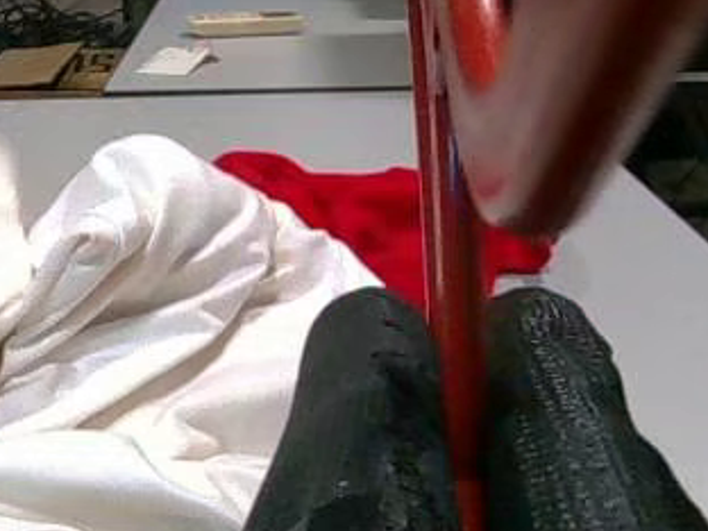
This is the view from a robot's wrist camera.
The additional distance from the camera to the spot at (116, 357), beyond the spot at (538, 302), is 180 millimeters.
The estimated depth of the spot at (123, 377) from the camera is 255 millimeters.
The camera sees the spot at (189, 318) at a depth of 271 millimeters.
